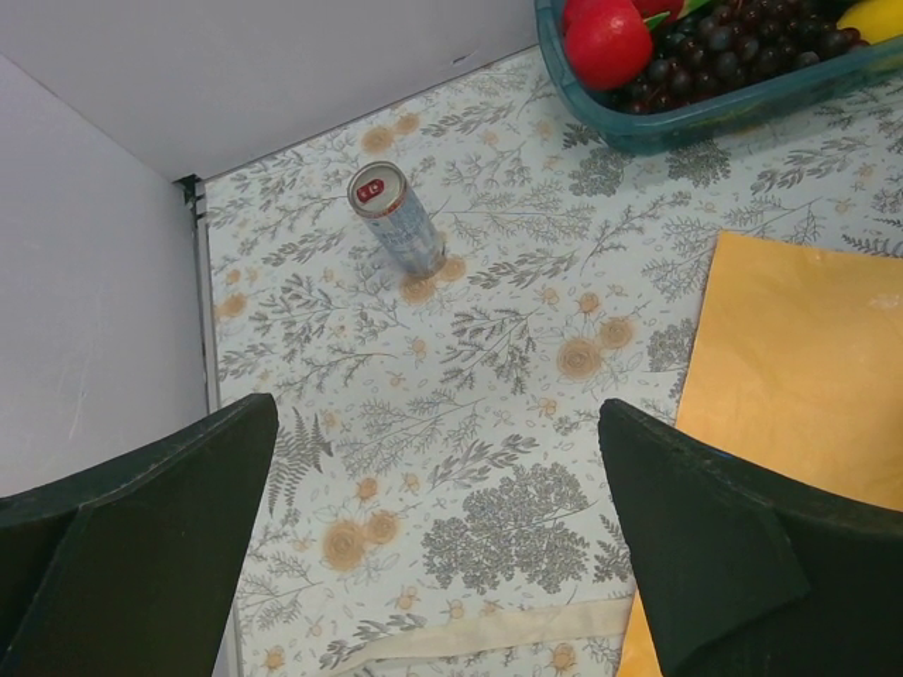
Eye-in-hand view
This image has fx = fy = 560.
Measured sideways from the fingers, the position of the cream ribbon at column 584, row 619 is 118 millimetres to the right.
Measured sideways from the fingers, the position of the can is 47 millimetres to the left.
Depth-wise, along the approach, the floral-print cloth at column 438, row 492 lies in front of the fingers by 138 millimetres.
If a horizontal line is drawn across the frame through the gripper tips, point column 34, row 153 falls above it.
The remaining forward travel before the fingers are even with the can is 305 millimetres.
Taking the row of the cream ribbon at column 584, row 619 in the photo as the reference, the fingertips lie above it.
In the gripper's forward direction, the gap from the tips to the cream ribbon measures 31 millimetres.
